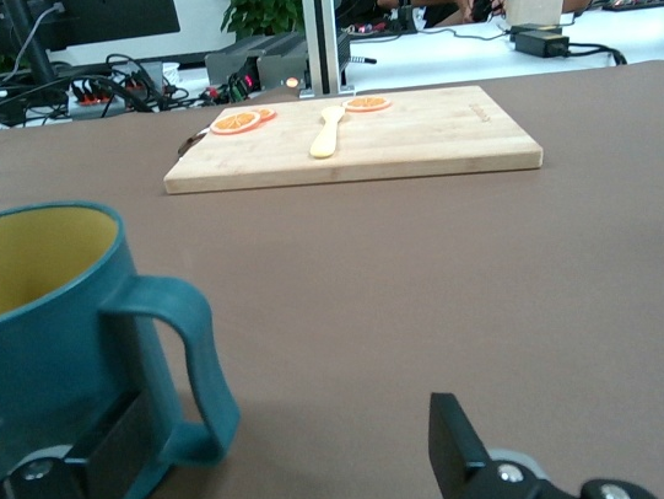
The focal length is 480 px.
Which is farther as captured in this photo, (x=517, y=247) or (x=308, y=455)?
(x=517, y=247)

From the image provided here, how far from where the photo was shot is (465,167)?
40.5 cm

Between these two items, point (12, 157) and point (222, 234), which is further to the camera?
point (12, 157)

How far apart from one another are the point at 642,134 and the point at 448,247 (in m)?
0.279

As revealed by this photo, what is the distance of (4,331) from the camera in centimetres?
12.0

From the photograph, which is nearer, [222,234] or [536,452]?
[536,452]

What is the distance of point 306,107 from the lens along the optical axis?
58.4cm

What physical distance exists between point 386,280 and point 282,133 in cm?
27.1

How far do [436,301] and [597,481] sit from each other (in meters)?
0.161

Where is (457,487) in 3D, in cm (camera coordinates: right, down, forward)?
(3.1, 5.9, 11.9)

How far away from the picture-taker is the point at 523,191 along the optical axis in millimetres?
371

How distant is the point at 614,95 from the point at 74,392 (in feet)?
2.078

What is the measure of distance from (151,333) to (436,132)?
363 millimetres

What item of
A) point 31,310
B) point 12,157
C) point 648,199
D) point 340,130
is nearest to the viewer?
point 31,310

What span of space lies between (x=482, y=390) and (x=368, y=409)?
5.0 centimetres

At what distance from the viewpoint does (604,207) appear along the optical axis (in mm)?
338

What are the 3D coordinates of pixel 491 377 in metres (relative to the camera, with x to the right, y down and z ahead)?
(0.071, 0.057, 0.214)

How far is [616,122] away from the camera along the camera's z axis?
48.6 cm

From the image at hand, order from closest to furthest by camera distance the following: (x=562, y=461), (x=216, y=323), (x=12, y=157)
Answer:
(x=562, y=461), (x=216, y=323), (x=12, y=157)

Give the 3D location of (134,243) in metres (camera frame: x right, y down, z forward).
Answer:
(-0.150, -0.004, 0.356)

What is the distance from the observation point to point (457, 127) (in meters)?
0.466

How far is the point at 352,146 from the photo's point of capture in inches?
17.52

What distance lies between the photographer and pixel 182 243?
0.349 meters
